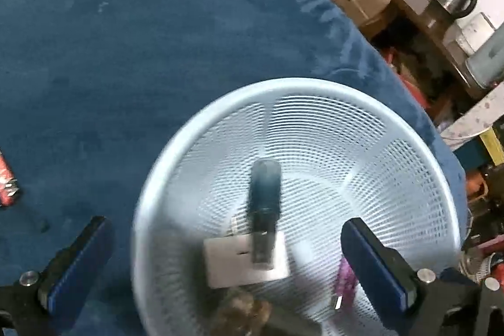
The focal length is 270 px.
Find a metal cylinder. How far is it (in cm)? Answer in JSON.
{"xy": [267, 330], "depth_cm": 15.1}
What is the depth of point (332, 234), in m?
0.23
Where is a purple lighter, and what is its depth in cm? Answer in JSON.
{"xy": [344, 283], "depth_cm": 20.3}
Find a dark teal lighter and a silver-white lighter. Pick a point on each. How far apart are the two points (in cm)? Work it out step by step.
Dark teal lighter: at (265, 201), depth ≈ 20.7 cm
Silver-white lighter: at (245, 259), depth ≈ 19.6 cm
Difference across the image ≈ 4.6 cm
Depth difference = 20.7 - 19.6 = 1.1 cm
Distance = sqrt(difference across the image^2 + depth difference^2) = sqrt(4.6^2 + 1.1^2) = 4.7 cm
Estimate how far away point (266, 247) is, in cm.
18.7
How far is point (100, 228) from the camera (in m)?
0.09
